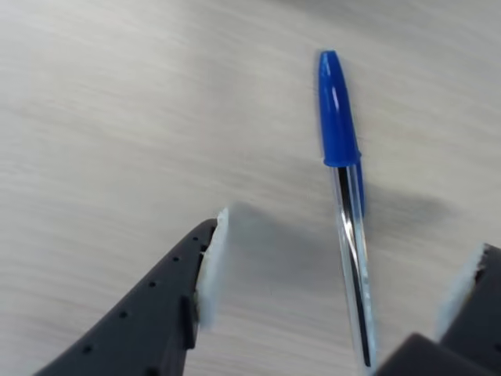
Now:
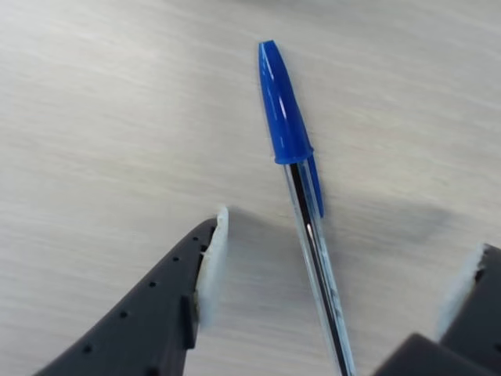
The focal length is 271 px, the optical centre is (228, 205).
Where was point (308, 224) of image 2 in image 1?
moved
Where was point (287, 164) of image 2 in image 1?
moved
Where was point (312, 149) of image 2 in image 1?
moved
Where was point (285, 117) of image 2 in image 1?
moved
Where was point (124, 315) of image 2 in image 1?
on the gripper
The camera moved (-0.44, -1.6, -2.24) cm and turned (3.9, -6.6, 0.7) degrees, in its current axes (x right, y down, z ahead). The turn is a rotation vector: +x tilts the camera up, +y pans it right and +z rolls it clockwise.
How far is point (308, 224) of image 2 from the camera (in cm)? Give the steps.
Same point in image 1: it moved, so can't triangulate
Estimated depth ≈ 11.0 cm
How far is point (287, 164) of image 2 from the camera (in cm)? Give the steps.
Same point in image 1: it moved, so can't triangulate
Estimated depth ≈ 10.5 cm
